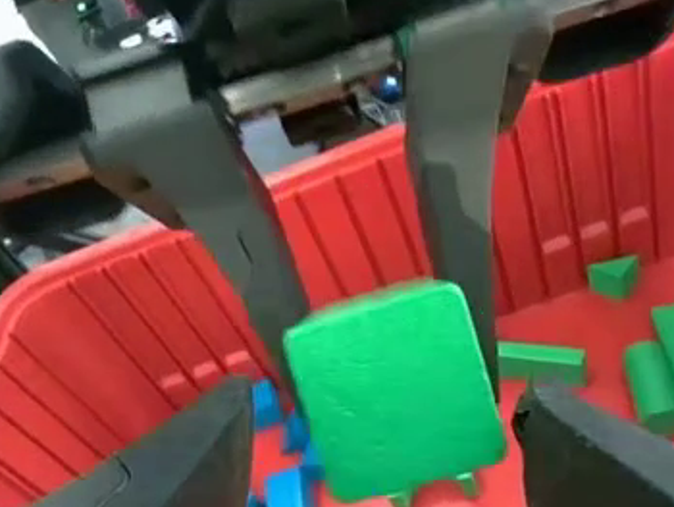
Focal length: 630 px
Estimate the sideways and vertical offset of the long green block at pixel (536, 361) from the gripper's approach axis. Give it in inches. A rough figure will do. 6in right; 6in down
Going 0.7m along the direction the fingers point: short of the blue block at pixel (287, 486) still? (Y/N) N
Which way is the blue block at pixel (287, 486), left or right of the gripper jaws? left
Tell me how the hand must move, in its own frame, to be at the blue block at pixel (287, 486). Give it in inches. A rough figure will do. 2in left; 9in down; 12in forward
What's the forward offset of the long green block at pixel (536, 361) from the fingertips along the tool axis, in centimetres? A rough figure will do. 34cm
